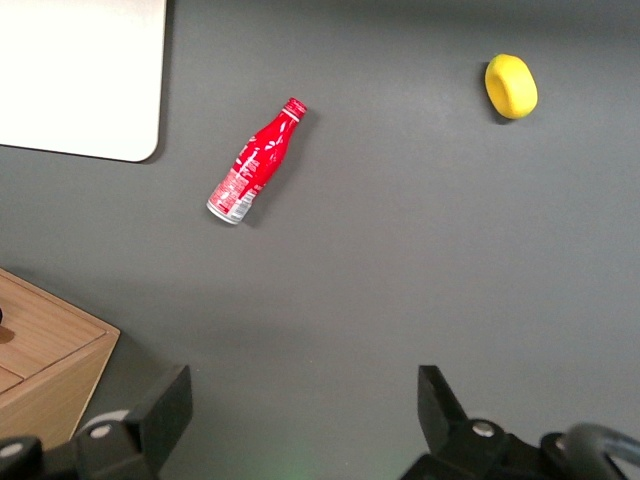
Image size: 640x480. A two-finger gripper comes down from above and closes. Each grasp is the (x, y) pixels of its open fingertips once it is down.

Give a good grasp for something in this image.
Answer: [[240, 145], [282, 176]]

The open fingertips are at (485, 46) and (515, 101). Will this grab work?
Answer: No

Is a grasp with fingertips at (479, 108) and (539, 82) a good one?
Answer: Yes

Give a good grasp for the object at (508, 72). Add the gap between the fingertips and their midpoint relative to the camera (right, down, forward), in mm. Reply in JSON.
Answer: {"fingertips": [[483, 108], [531, 70]], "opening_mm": 78, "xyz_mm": [244, -202, 511]}

